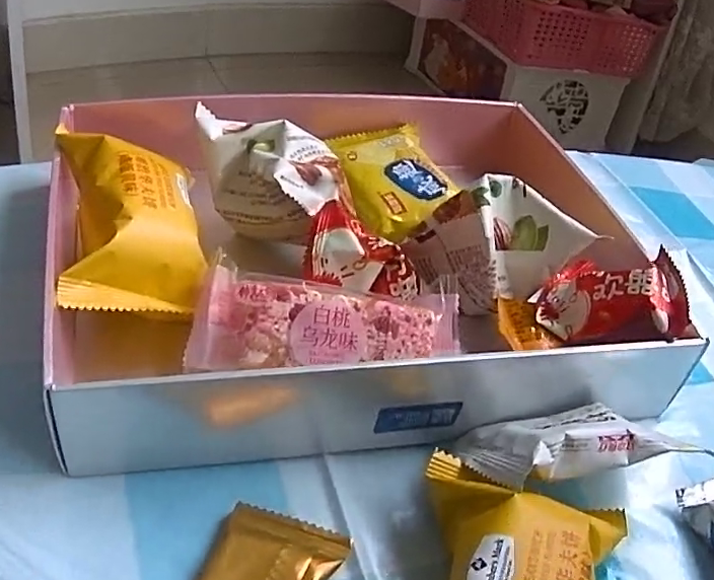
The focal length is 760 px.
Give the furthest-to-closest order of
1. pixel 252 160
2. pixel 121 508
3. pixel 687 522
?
1. pixel 252 160
2. pixel 687 522
3. pixel 121 508

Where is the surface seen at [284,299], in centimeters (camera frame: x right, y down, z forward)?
(-2.6, 0.3, 27.7)

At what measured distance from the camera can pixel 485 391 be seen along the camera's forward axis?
269 mm

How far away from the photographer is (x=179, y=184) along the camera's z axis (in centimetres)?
31.3

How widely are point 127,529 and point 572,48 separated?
1063mm

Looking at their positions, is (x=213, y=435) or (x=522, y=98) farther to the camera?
(x=522, y=98)

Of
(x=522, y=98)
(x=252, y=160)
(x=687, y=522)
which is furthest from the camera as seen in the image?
(x=522, y=98)

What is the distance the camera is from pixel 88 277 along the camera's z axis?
268mm

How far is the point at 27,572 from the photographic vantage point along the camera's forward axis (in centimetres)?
21.3

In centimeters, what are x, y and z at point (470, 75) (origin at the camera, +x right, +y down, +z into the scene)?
(19.6, -36.6, 124.6)

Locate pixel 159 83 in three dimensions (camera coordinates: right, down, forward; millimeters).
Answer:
(-316, -351, 1204)

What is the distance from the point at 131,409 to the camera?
23.2cm

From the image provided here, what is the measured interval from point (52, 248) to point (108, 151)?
0.060 m

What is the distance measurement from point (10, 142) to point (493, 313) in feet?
2.939

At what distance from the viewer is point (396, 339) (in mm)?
282

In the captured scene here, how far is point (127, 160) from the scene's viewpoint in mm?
306

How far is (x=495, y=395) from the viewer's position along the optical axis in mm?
273

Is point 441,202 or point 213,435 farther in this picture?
point 441,202

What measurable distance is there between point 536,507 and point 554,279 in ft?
0.446

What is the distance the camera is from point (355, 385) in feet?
0.823

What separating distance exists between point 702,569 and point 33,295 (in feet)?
0.984

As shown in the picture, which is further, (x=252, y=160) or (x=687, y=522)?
(x=252, y=160)

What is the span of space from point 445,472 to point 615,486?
0.079 meters
